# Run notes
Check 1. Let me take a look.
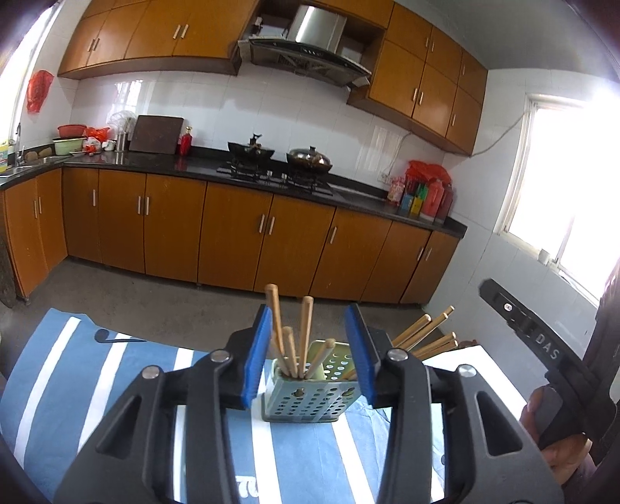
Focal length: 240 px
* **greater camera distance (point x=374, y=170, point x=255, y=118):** Point x=374, y=170
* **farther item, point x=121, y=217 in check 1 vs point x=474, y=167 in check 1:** Point x=474, y=167 in check 1
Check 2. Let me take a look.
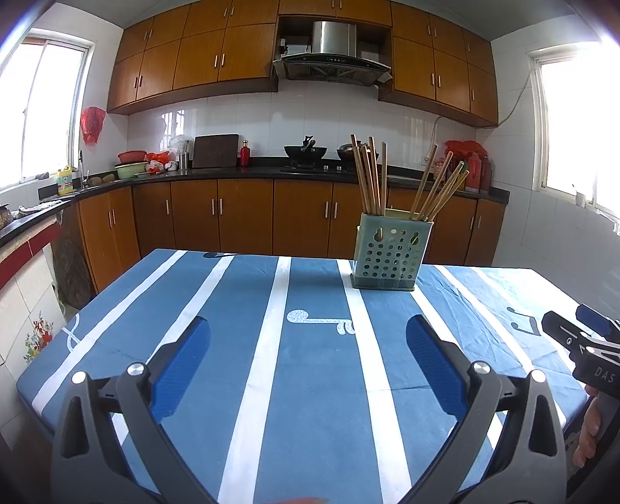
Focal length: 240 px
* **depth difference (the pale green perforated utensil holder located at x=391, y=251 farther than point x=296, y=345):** 0.12 meters
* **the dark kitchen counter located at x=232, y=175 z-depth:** 1.43 meters
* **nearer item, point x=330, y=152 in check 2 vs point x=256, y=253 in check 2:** Point x=256, y=253 in check 2
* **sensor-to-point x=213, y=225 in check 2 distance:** 1.55 meters
